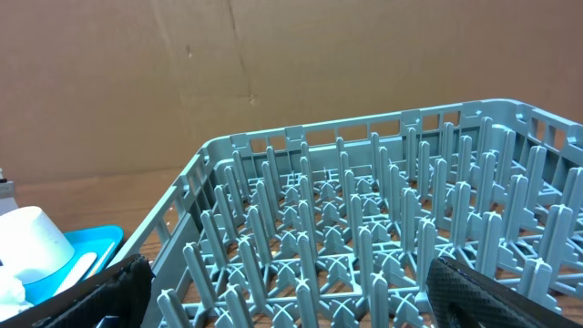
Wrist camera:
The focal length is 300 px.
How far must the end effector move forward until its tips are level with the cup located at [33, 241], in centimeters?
22.8 cm
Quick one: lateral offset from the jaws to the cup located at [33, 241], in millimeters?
left 333 mm
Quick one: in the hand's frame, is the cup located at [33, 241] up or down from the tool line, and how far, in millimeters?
down 179 mm
